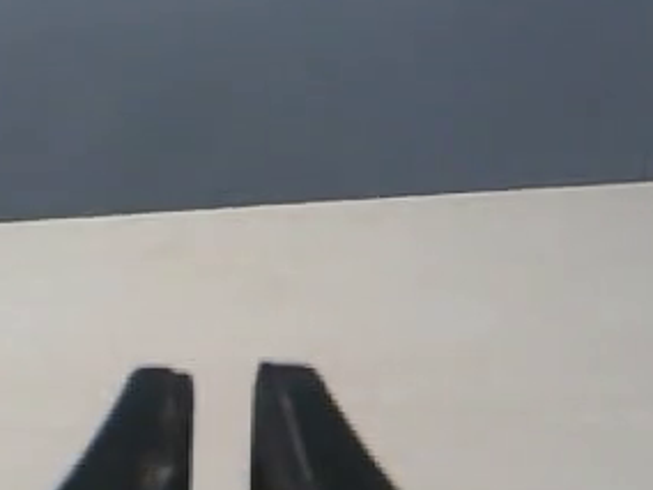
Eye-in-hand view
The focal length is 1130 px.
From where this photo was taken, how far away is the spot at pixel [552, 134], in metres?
1.038 m
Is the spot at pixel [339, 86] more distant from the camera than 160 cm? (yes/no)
No
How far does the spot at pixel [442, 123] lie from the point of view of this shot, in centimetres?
101.3 cm
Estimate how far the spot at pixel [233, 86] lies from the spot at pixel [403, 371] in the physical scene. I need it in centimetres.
47.1 cm
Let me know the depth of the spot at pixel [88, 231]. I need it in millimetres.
671 mm
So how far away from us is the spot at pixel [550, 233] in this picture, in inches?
26.0 in
